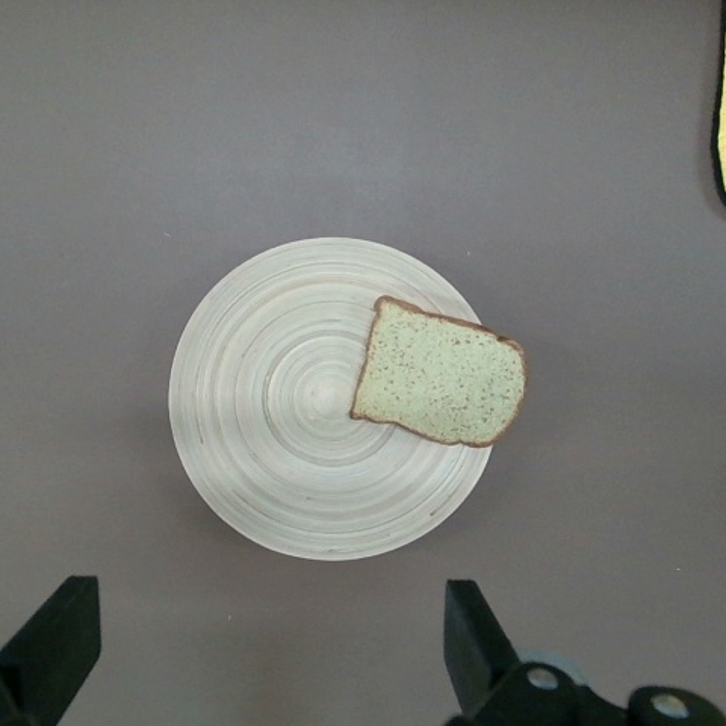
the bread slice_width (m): 0.138
